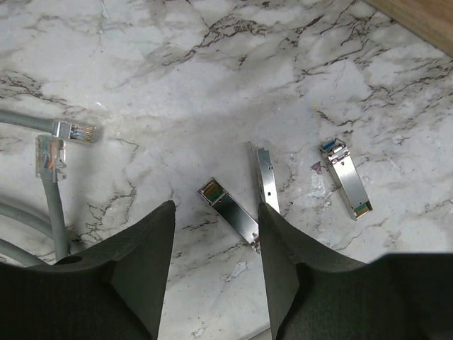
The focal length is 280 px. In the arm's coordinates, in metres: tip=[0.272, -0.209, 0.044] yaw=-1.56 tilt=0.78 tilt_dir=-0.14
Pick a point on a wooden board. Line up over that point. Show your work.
Wooden board: pixel (428, 18)
Going straight down, the gripper lands at: (211, 197)
Error right in the picture: about 0.134 m
Error up in the picture: about 0.113 m
Picture right, in the arm's axes = (cos(yaw), sin(yaw)) = (cos(-1.56), sin(-1.56)) = (0.011, -1.000)
Picture up, in the arm's axes = (-sin(yaw), cos(yaw)) = (1.000, 0.011)
Move = error right * picture right + error up * picture up = 0.134 * (0.011, -1.000) + 0.113 * (1.000, 0.011) = (0.114, -0.133) m
New position = tip + move = (0.272, -0.209) + (0.114, -0.133) = (0.386, -0.342) m
Distance to move = sqrt(0.114^2 + (-0.133)^2) = 0.175 m
Already lined up (within 0.02 m)? 0.175 >= 0.02, so no
